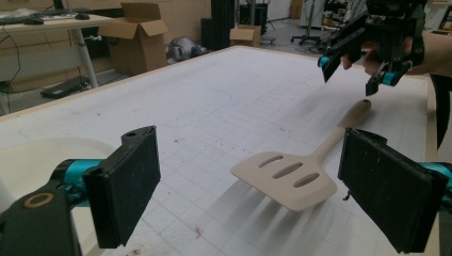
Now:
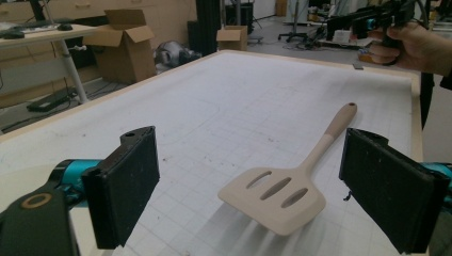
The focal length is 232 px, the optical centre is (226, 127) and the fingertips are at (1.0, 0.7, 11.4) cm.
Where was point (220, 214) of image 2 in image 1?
[229, 194]
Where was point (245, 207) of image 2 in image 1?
[258, 183]
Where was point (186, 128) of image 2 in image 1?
[198, 114]
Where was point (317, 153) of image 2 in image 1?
[328, 143]
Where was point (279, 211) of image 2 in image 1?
[292, 190]
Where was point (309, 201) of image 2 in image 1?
[321, 184]
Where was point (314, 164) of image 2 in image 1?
[326, 153]
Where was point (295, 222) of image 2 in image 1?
[307, 200]
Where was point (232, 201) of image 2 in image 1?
[245, 177]
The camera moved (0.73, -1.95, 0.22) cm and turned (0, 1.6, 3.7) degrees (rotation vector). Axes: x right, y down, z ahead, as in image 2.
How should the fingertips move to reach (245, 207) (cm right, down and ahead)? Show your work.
Same point in image 1: (258, 183)
Lens distortion: small
Corrected for the turn = (258, 183) rotated by (0, -1.6, -3.7) degrees = (255, 181)
Parallax in y = 181 - 207 = -26 px
Pixels from centre = 181 - 127 = 54 px
Depth = (focal length * move down - pixels from centre * move ahead) / parallax = (232 * (-1.95) - 54 * 0.22) / (-26) = (-452.4 - 11.88) / (-26) = -464.28 / (-26) = 17.9 cm
Right of the camera = (x - centre x) * depth / focal length = (245 - 226) * 17.9 / 232 = 1.5 cm
Down from the camera = (y - centre y) * depth / focal length = (207 - 127) * 17.9 / 232 = 6.2 cm
From the fingertips = (right, down, depth) - fingertips = (1.5, 6.2, 17.9) - (1.0, 0.7, 11.4) = (0.5, 5.5, 6.5) cm
Would closing now pinch that exact spot? no
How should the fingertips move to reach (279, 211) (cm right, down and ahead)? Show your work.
Same point in image 1: (292, 190)
Lens distortion: small
Corrected for the turn = (292, 190) rotated by (0, -1.6, -3.7) degrees = (289, 185)
Parallax in y = 185 - 211 = -26 px
Pixels from centre = 185 - 127 = 58 px
Depth = (focal length * move down - pixels from centre * move ahead) / parallax = (232 * (-1.95) - 58 * 0.22) / (-26) = (-452.4 - 12.76) / (-26) = -465.16 / (-26) = 17.9 cm
Right of the camera = (x - centre x) * depth / focal length = (279 - 226) * 17.9 / 232 = 4.1 cm
Down from the camera = (y - centre y) * depth / focal length = (211 - 127) * 17.9 / 232 = 6.5 cm
From the fingertips = (right, down, depth) - fingertips = (4.1, 6.5, 17.9) - (1.0, 0.7, 11.4) = (3.1, 5.8, 6.5) cm
Would closing now pinch that exact spot? no
